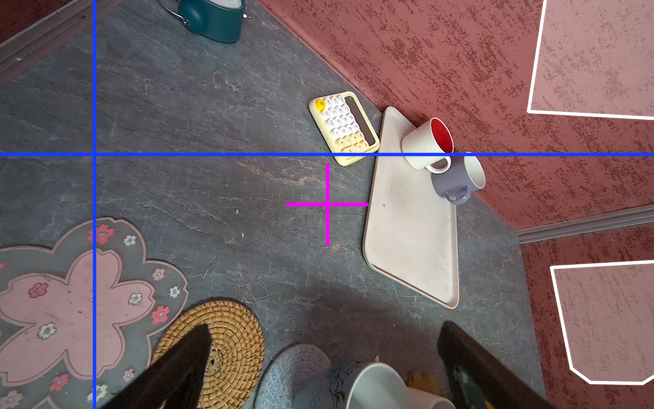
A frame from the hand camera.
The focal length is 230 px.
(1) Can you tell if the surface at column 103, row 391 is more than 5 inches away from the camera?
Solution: yes
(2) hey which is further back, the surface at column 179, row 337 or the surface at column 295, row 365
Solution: the surface at column 295, row 365
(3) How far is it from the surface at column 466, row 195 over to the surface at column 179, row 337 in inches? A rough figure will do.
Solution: 22 inches
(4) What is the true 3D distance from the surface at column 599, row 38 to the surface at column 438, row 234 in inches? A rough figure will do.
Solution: 16 inches
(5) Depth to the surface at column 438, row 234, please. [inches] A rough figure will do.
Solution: 21 inches
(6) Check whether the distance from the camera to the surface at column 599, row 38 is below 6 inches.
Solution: no
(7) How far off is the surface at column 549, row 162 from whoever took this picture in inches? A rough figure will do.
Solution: 23 inches
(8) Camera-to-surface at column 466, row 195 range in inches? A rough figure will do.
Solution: 21 inches
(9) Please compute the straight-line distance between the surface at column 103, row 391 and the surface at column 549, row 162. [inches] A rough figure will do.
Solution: 35 inches
